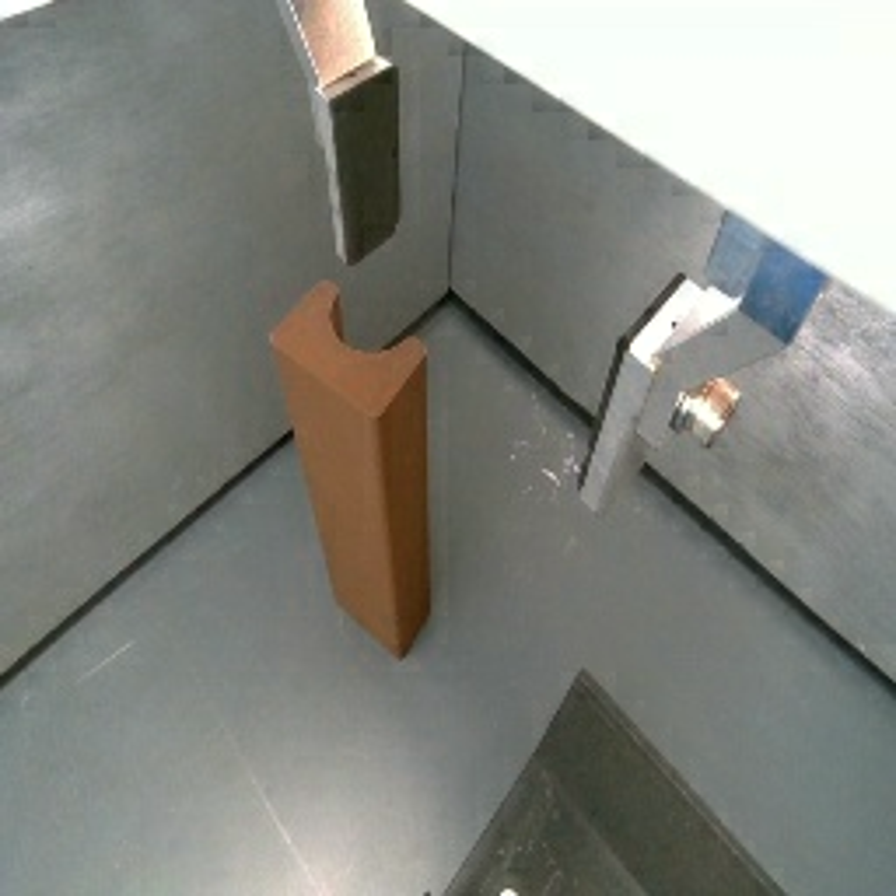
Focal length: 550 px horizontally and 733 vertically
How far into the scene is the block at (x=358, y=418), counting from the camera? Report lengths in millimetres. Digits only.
174
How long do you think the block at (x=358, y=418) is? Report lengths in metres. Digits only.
0.148
